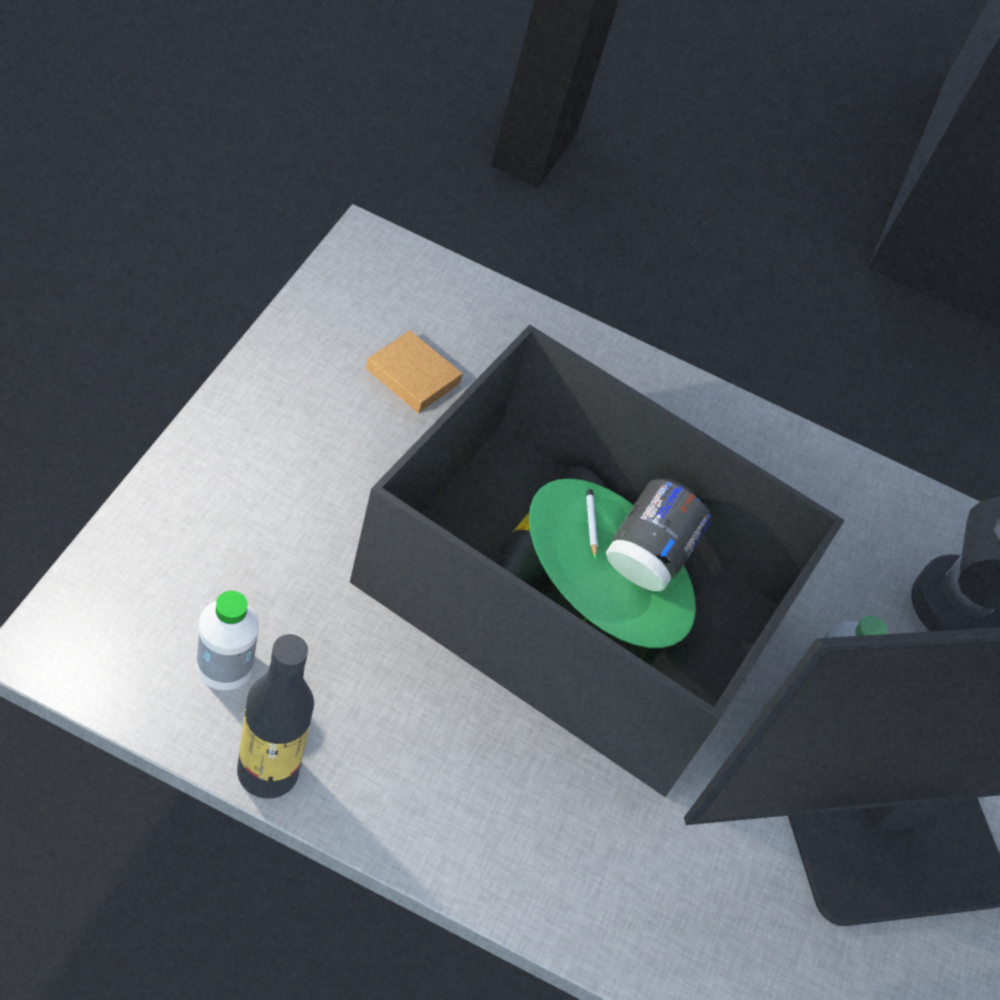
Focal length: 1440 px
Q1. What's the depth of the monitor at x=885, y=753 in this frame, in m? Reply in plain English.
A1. 1.28 m.

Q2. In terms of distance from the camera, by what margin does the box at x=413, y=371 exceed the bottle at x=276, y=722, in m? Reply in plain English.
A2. Depth difference is 0.45 m.

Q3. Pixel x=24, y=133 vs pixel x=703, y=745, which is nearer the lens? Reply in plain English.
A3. That's pixel x=703, y=745.

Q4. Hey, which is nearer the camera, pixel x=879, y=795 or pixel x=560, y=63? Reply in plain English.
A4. That would be pixel x=879, y=795.

